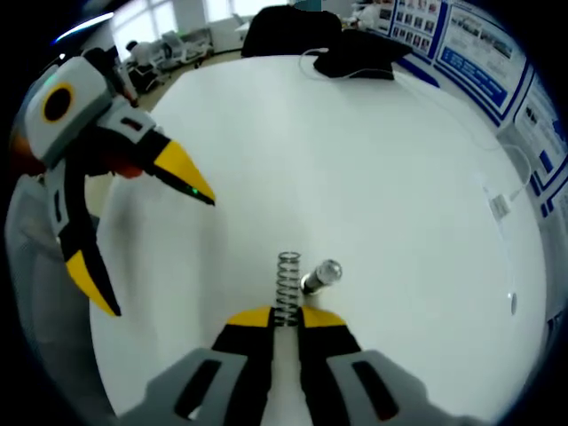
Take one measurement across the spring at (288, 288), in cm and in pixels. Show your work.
True size ≈ 1.5 cm
Opposite edges: (276, 288), (299, 289)
Size in the image = √((299 - 276)² + (289 - 288)²) = 23 px
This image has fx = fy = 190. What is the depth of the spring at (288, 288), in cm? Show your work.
Distance = focal length · true size / size in the image = 190 · 1.5 / 23 = 12.4 cm
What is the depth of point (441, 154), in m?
0.200
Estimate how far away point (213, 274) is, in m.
0.128
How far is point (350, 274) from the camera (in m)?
0.130
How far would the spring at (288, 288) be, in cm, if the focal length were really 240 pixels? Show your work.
Distance = focal length · true size / size in the image = 240 · 1.5 / 23 = 15.7 cm
